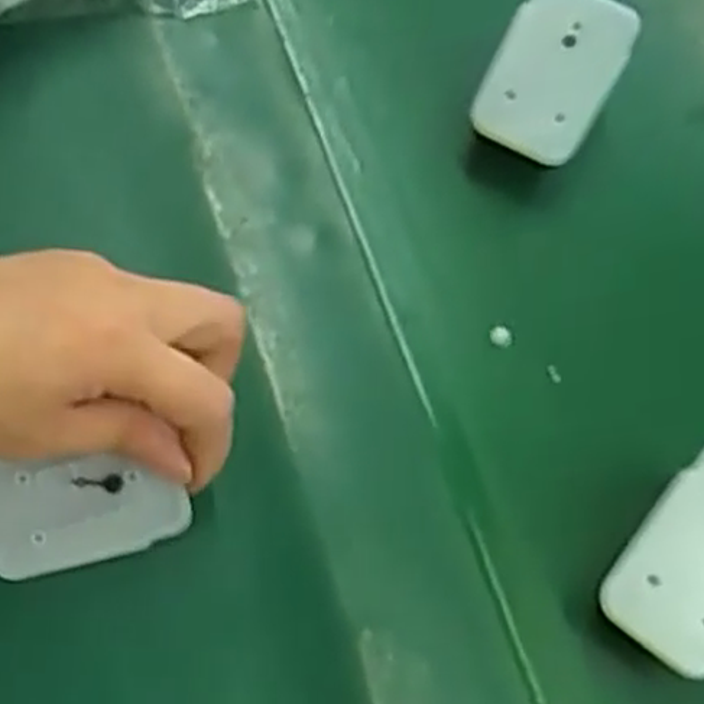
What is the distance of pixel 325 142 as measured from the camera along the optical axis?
40.8 cm

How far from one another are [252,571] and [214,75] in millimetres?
198

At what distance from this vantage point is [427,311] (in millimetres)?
391

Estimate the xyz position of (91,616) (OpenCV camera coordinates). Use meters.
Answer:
(-0.086, 0.087, 0.325)

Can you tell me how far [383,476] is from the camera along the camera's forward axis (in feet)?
1.204

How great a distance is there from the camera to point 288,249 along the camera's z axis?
0.386 metres

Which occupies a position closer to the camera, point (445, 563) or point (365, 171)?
point (445, 563)

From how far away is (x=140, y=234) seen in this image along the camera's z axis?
0.377 metres

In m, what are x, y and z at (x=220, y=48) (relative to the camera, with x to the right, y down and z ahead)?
(-0.054, -0.125, 0.415)

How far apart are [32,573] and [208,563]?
0.059 metres

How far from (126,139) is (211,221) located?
50 mm

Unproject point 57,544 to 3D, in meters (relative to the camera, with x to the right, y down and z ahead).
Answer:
(-0.098, 0.064, 0.326)

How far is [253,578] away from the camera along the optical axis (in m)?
0.338

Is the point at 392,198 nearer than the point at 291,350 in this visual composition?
No

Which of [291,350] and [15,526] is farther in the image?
[291,350]

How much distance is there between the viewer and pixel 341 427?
36.7 cm

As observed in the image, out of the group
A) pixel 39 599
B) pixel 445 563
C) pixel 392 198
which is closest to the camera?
pixel 39 599

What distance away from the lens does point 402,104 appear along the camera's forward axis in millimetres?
425

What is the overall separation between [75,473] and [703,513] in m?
0.201

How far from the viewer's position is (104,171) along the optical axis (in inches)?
15.11

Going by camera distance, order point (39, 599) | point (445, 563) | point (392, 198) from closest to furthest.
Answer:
point (39, 599) → point (445, 563) → point (392, 198)

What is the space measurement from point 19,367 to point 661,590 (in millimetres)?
210

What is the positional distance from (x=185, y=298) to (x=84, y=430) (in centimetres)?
5.3
